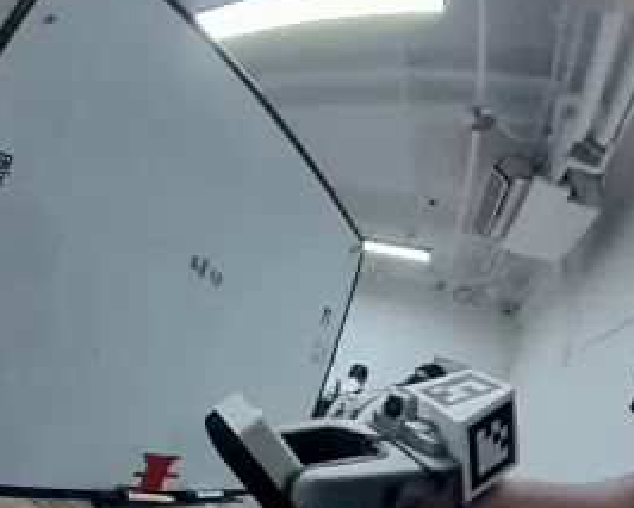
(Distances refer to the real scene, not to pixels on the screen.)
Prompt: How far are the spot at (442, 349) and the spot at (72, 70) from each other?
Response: 15.9 feet

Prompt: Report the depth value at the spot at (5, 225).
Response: 1.2 feet

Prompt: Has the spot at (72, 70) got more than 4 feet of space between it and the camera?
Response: no

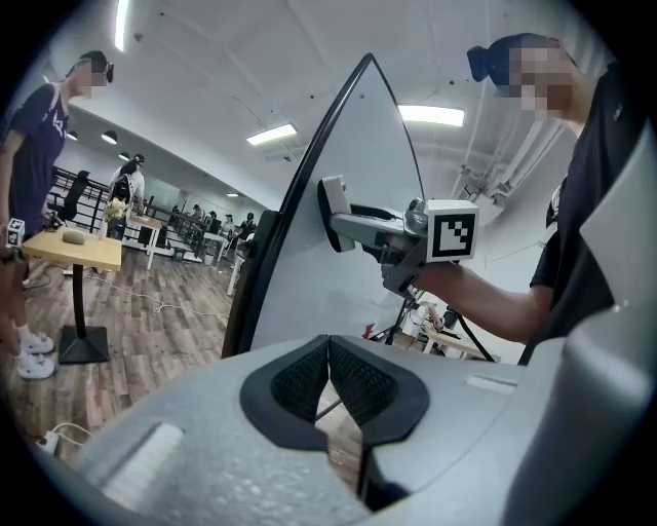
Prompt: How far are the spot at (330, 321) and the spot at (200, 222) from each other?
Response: 16.7 feet

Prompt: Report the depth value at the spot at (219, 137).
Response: 8.3 feet

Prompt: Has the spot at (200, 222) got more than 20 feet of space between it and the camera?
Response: no

